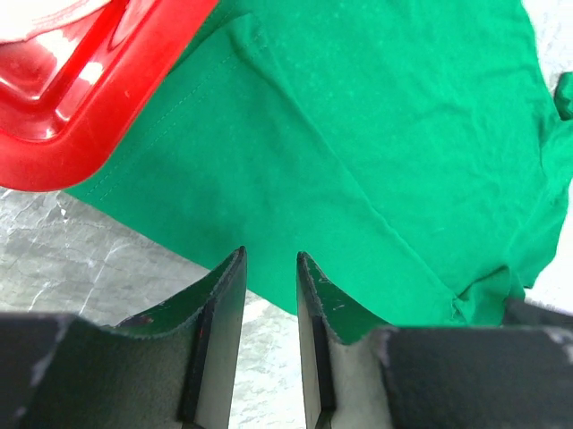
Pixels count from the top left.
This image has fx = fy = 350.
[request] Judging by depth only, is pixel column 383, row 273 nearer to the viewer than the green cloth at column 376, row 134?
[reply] No.
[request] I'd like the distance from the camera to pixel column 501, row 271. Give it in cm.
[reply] Approximately 47.0 cm.
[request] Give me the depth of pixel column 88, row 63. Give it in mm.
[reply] Approximately 152 mm.
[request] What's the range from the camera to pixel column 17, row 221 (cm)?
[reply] Approximately 16.0 cm.
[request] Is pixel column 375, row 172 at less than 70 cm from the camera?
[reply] Yes.
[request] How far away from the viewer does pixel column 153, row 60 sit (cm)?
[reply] Approximately 10.3 cm.
